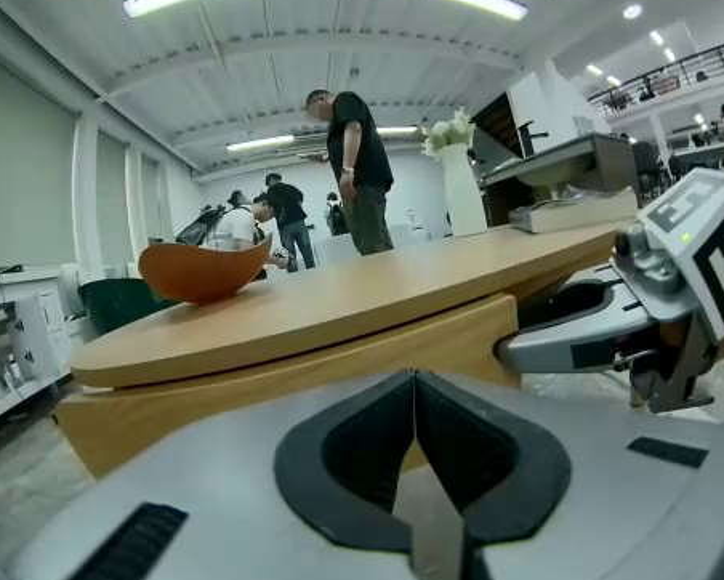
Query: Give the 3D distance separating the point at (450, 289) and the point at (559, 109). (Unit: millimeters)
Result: roughly 3912 mm
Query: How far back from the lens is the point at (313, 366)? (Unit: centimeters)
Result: roughly 15.1 cm
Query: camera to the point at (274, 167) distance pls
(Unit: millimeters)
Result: roughly 4450 mm
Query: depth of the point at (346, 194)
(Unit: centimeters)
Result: roughly 122.8 cm
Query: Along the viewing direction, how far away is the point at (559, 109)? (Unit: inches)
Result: roughly 78.1 in
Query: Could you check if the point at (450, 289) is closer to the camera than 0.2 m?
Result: yes
